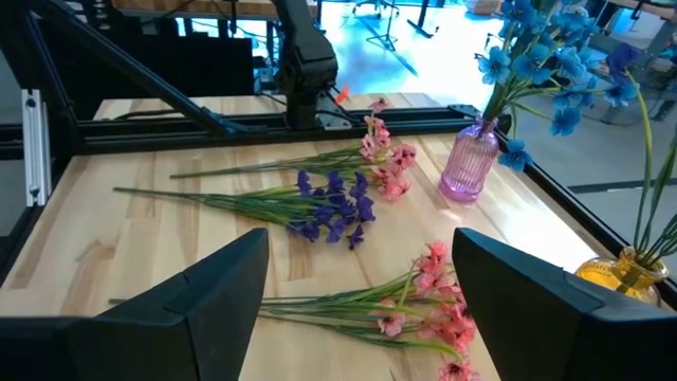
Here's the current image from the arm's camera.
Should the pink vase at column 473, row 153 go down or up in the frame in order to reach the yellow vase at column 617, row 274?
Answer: Down.
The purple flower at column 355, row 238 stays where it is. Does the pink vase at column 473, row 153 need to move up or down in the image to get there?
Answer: Down.
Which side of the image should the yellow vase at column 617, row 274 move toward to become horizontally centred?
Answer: Left.
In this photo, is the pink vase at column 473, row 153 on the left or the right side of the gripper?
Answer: Right.
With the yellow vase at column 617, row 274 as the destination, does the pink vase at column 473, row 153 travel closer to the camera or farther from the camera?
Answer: Closer.
